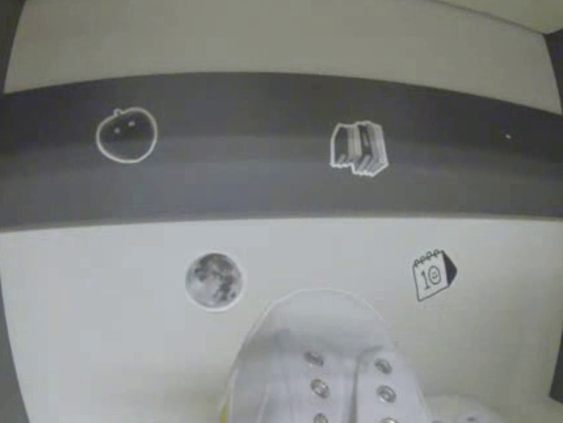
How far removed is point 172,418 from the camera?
0.283m

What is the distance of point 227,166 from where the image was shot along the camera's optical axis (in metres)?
0.292

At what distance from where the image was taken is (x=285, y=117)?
29.9cm

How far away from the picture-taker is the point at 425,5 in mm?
323

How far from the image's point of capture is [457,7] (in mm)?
329

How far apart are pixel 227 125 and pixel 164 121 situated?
0.044 metres

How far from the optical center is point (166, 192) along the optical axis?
0.284m

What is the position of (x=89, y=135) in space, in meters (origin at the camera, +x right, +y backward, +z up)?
(-0.134, -0.273, 0.066)

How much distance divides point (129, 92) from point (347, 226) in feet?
0.636

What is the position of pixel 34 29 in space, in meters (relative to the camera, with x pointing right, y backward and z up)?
(-0.190, -0.264, 0.176)

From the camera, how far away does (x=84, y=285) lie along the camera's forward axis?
27.3 centimetres

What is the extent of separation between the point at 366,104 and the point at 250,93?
88 millimetres

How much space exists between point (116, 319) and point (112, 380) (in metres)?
0.056

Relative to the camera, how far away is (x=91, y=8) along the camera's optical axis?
273 millimetres

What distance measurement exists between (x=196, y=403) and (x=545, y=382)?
0.368m

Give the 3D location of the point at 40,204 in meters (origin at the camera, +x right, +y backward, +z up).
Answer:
(-0.172, -0.267, 0.013)

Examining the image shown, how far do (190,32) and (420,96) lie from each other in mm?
186

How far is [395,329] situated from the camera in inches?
12.48
